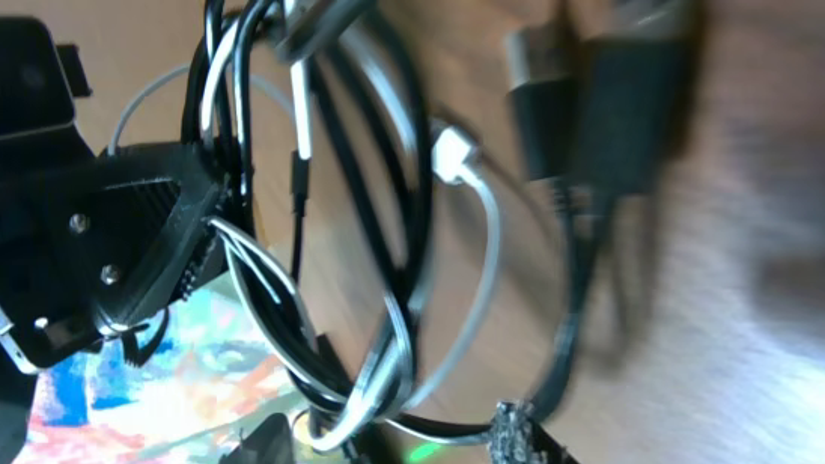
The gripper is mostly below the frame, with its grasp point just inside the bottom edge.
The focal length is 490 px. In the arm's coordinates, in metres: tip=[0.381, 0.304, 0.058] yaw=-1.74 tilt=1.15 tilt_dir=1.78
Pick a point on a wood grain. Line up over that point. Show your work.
Wood grain: at (711, 421)
Where the gripper would land: (631, 334)
Gap right in the picture ≈ 0.023 m
Gap up in the picture ≈ -0.003 m
Picture right, in the arm's axes = (cos(yaw), sin(yaw)) = (cos(-1.74), sin(-1.74)) = (-0.168, -0.986)
Picture up, in the arm's axes = (-sin(yaw), cos(yaw)) = (0.986, -0.168)
Move = gap right × picture right + gap up × picture up = 0.023 × (-0.168, -0.986) + (-0.003) × (0.986, -0.168) = (-0.007, -0.022) m
Target = tip + move = (0.381, 0.304) + (-0.007, -0.022) = (0.374, 0.282) m
Length of the move = √((-0.007)² + (-0.022)²) = 0.023 m
Lined up already (within 0.02 m)? 0.023 ≥ 0.02, so no
